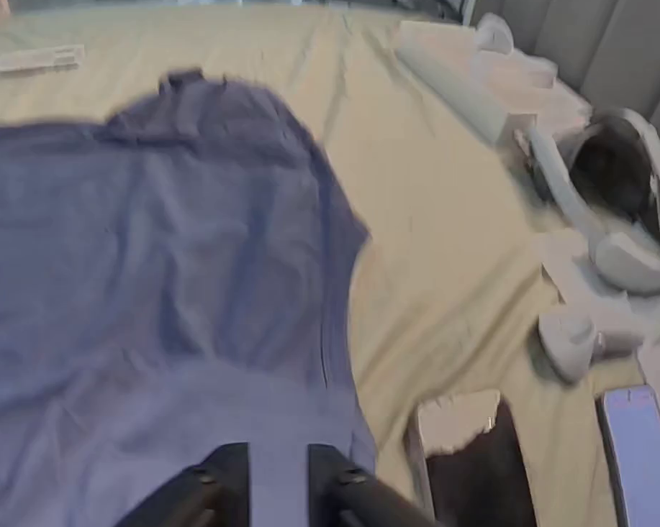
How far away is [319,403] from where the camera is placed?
0.248 meters

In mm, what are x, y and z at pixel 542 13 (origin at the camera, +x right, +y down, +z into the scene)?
(418, -472, 629)

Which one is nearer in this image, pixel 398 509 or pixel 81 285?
pixel 398 509

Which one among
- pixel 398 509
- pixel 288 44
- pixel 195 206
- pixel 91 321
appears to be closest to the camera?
pixel 398 509

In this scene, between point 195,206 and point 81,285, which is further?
point 195,206

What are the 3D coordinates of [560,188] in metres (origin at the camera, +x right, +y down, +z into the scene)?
(0.253, -0.082, 0.403)

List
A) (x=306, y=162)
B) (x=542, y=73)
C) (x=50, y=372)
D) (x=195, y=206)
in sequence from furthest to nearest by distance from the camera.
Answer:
(x=542, y=73) → (x=306, y=162) → (x=195, y=206) → (x=50, y=372)

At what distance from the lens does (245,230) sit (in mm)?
338

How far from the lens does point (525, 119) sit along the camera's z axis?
0.492m

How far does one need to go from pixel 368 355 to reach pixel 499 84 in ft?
1.508

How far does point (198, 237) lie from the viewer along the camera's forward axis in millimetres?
326

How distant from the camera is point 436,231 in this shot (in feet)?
1.248

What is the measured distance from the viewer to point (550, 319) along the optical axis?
12.60 inches

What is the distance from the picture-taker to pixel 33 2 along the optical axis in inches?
99.93

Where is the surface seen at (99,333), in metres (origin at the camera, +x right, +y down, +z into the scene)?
(-0.160, 0.049, 0.253)

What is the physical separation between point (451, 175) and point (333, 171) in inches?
5.46

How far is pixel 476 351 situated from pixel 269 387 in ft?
0.519

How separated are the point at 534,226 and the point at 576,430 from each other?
0.225 m

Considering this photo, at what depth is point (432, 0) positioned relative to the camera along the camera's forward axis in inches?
130.94

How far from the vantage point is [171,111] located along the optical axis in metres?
0.410

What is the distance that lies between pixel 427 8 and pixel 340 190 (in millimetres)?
3473

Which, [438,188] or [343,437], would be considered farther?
[438,188]

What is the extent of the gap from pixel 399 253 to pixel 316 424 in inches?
6.74
